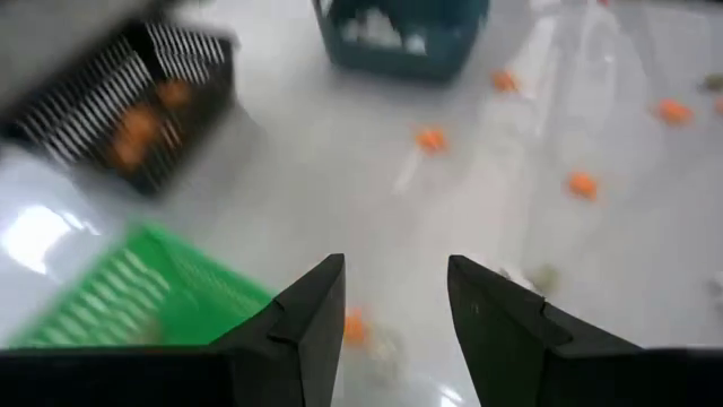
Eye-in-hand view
<question>the depth at the blue-grey bin at pixel column 401, row 35? Reply in plain English.</question>
<answer>Looks like 37.9 cm.</answer>
<question>How far is it from the surface at column 408, row 356 over to the blue-grey bin at pixel column 401, row 35? Reply in plain English.</question>
<answer>The distance is about 31.2 cm.</answer>
<question>If you stretched a string from the surface at column 435, row 83 straight to the surface at column 505, row 121, how long would it be? Reply in plain English.</question>
<answer>About 7.6 cm, straight-line.</answer>
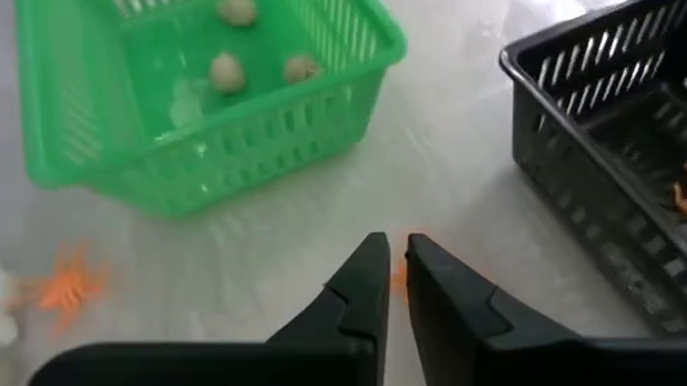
<question>the depth at the green bin at pixel column 200, row 72? Reply in plain English.</question>
<answer>Looks like 20.4 cm.</answer>
<question>How far is it from the surface at column 455, row 218 over to the green bin at pixel column 200, row 72? Reply in plain English.</question>
<answer>The distance is about 13.8 cm.</answer>
<question>If you stretched a string from the surface at column 111, row 98 straight to the surface at column 460, row 381, how long would it be? Reply in plain English.</question>
<answer>About 17.3 cm, straight-line.</answer>
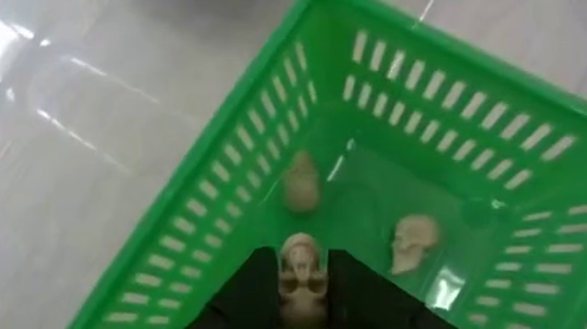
<question>the depth at the small tan skull trinket at pixel column 298, row 275? Reply in plain English.</question>
<answer>Looks like 10.2 cm.</answer>
<question>How far is it from the surface at column 573, row 290 over to the small tan skull trinket at pixel column 298, row 275? Reply in plain English.</question>
<answer>The distance is about 7.6 cm.</answer>
<question>If you stretched a string from the surface at column 299, row 172 straight to the surface at column 255, row 190, how long would it be? Reply in plain English.</question>
<answer>About 1.9 cm, straight-line.</answer>
